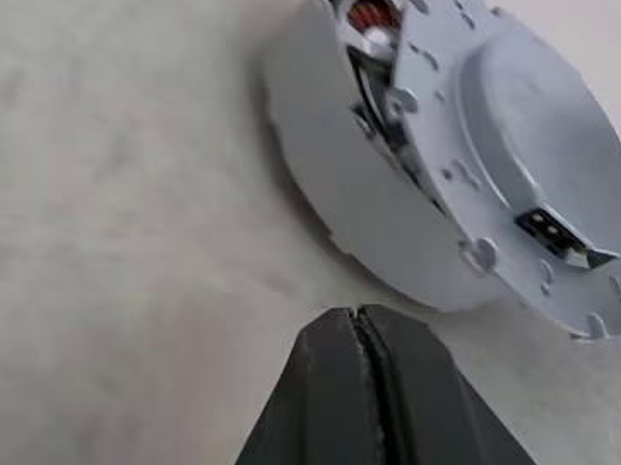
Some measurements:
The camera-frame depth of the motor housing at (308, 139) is 169 mm.
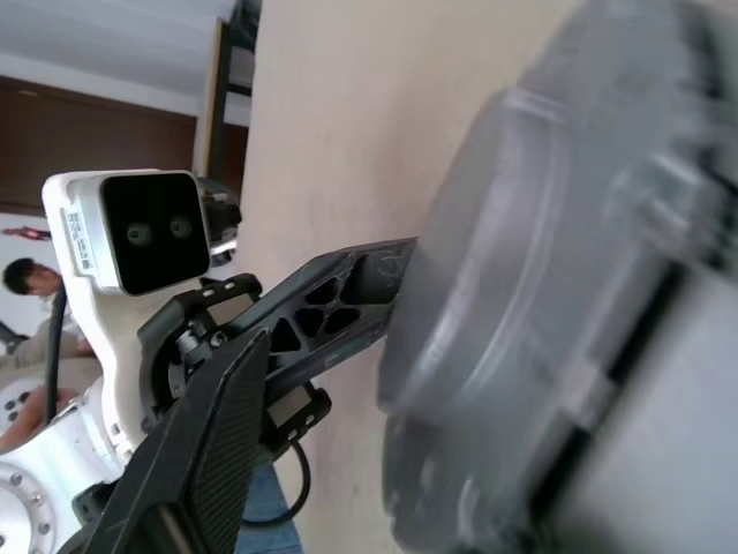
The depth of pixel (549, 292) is 75 mm.
